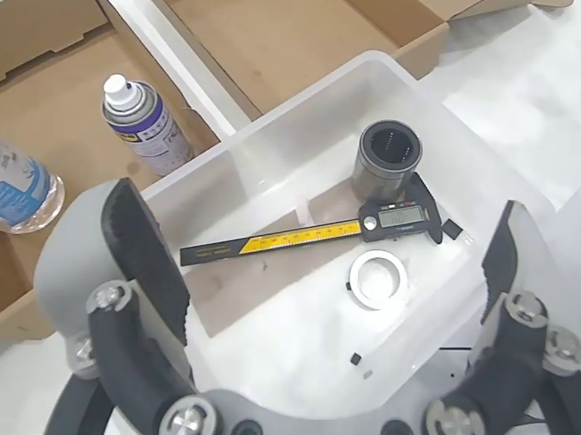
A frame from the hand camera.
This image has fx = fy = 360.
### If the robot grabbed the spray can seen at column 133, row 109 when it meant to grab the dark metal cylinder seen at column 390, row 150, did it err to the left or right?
left

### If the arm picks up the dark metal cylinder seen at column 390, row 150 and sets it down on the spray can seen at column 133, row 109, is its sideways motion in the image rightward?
no

